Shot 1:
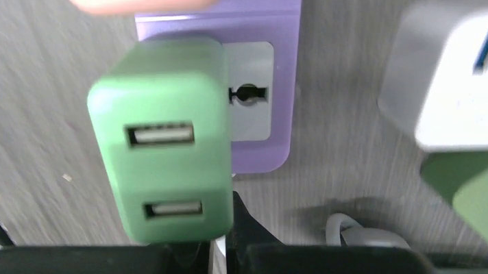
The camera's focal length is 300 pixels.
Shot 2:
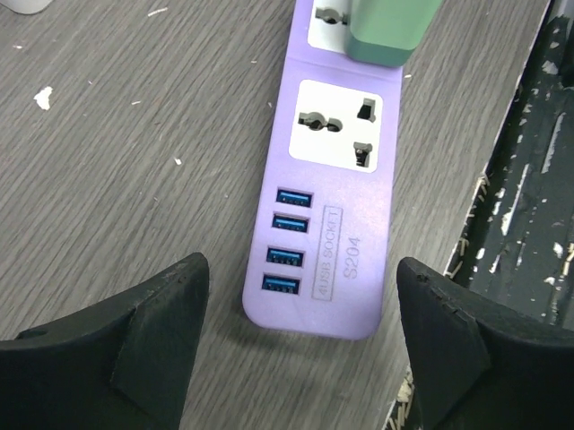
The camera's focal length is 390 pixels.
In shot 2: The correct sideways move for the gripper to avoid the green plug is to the left.
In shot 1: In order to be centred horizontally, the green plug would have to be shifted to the right.
